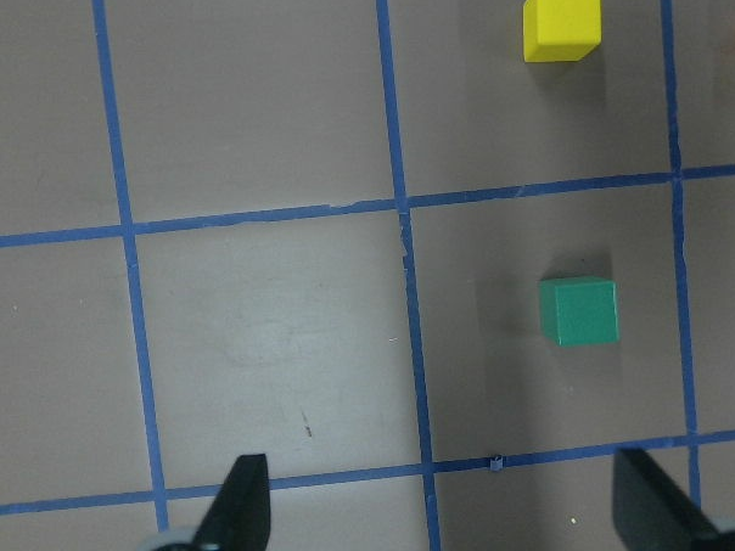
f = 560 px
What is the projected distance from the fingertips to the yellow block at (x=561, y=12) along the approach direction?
0.299 metres along the approach axis.
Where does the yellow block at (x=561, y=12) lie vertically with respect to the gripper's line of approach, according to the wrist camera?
That's 0.216 metres up, gripper frame.
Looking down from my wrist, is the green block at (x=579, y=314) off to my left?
No.
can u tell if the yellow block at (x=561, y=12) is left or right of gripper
Should be right.
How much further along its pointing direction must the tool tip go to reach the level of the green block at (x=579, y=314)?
Roughly 0.288 metres.
